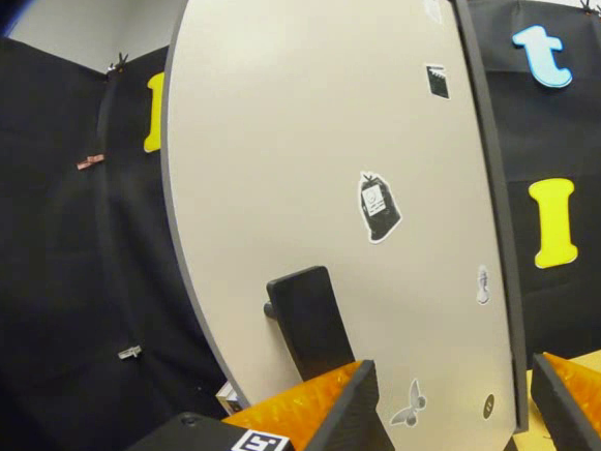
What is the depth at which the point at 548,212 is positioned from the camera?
771 millimetres

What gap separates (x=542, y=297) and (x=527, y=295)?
5.8 cm

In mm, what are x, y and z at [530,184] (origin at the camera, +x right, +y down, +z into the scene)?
(626, -135, 776)

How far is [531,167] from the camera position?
77.0cm

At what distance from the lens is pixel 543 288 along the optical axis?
0.791 m

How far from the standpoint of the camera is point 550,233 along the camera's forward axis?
0.774 m

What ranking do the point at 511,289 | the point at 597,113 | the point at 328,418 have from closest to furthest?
the point at 328,418 < the point at 511,289 < the point at 597,113

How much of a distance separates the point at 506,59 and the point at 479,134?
2.260ft

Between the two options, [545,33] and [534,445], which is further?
[545,33]

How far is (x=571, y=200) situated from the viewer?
74.8 cm

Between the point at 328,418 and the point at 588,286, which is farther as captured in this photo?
the point at 588,286

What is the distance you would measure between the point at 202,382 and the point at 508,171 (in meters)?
1.191

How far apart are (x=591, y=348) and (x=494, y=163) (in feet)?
3.260

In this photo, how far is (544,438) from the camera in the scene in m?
0.414

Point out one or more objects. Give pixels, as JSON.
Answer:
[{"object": "shoe cabinet door", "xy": [319, 184]}]

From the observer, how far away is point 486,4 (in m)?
0.746

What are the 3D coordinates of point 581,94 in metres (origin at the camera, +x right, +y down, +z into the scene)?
(0.810, -0.488, 0.700)

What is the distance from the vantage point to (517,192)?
78.6 centimetres
